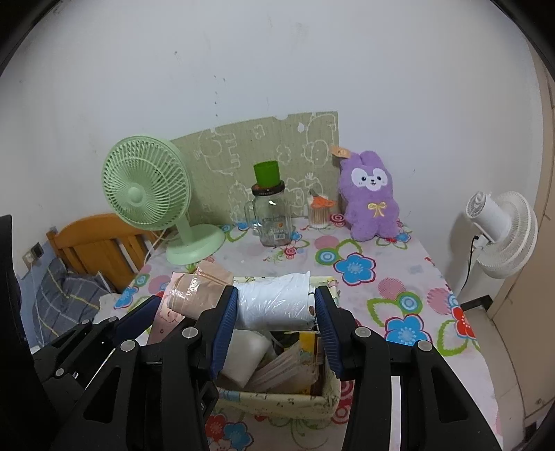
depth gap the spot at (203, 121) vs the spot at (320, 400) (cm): 34.9
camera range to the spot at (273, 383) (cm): 18.1
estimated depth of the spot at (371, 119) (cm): 44.6
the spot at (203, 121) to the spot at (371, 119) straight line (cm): 43.5
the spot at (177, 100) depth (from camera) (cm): 44.4
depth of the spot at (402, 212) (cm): 57.5
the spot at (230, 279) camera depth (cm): 13.0
